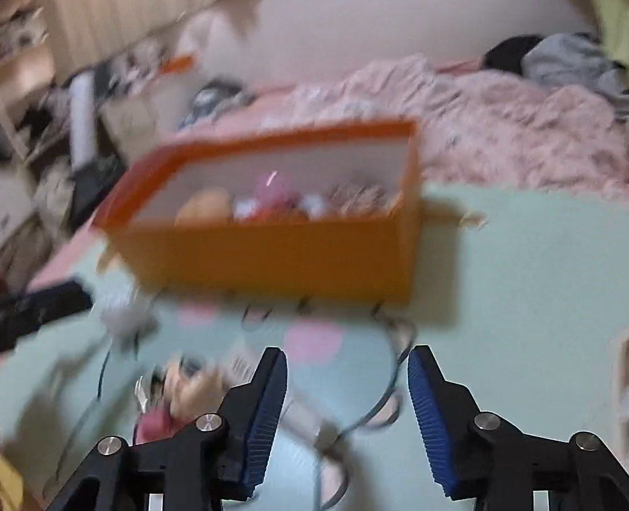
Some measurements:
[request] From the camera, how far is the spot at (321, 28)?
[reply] About 127.4 cm
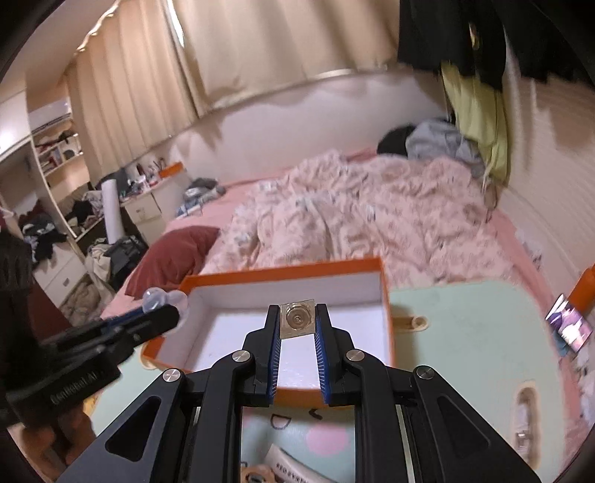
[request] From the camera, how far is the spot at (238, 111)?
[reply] About 123.0 cm
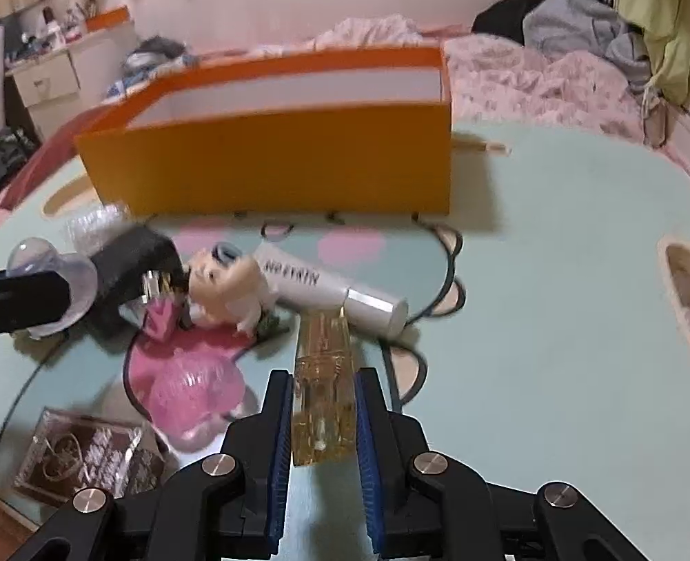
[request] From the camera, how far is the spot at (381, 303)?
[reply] About 16.6 cm
